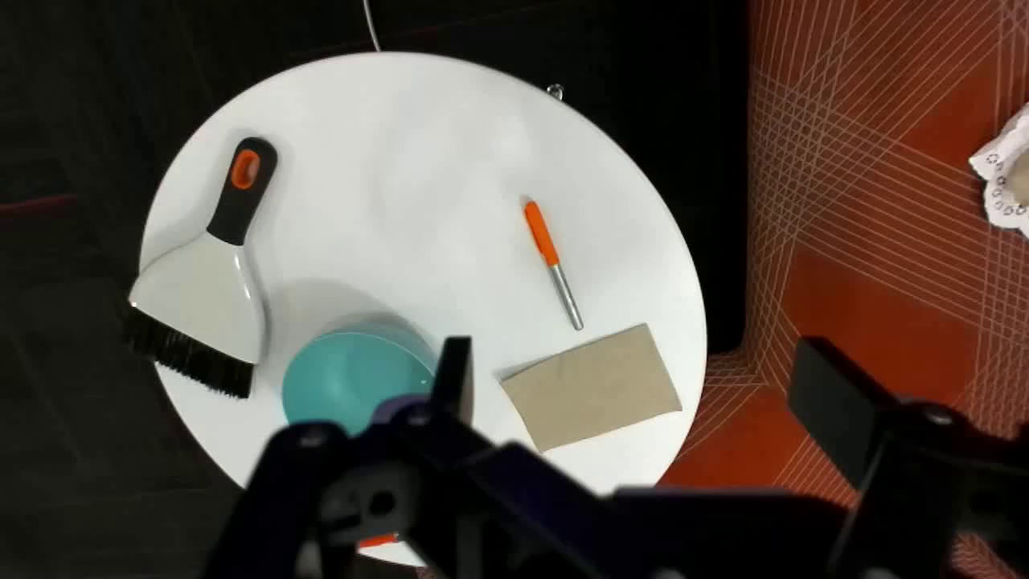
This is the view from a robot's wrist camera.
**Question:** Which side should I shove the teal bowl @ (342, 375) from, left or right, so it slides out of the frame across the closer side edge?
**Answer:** right

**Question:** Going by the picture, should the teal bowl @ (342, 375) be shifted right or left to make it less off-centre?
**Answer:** right

